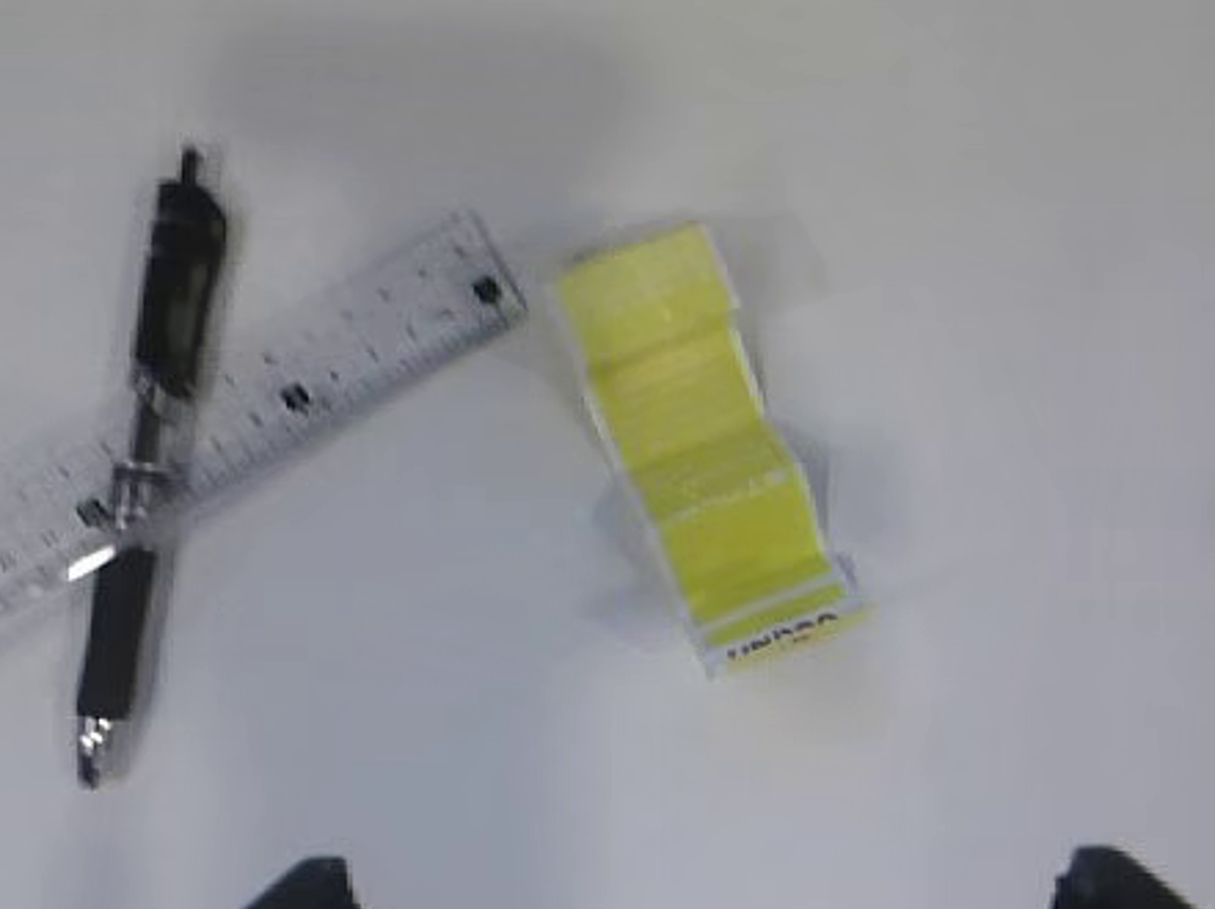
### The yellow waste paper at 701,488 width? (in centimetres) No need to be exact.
Roughly 4 centimetres.

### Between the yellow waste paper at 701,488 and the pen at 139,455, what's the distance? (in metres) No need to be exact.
It comes to 0.12 metres.

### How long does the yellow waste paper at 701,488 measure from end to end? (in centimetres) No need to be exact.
About 10 centimetres, I think.

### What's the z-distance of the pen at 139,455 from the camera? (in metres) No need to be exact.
0.30 metres.

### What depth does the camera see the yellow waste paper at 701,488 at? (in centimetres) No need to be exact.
30 centimetres, roughly.

